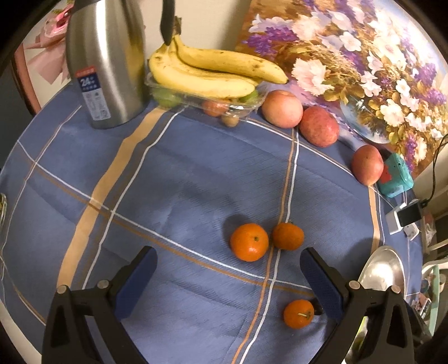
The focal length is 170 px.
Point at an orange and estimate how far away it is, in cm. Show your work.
Location: (249, 242)
Edges: (236, 256), (263, 228)
Span in pixels = √((263 - 236)² + (256 - 228)²) = 39 px
True span ≈ 3.9 cm
Distance from the camera = focal length · true span / span in pixels = 170 · 3.9 / 39 = 17.0 cm
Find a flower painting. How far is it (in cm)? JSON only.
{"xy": [349, 74], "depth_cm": 19.3}
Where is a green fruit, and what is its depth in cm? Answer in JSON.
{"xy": [165, 97], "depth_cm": 21.7}
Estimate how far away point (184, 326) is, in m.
0.14
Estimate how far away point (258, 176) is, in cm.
22.6
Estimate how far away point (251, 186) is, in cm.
21.8
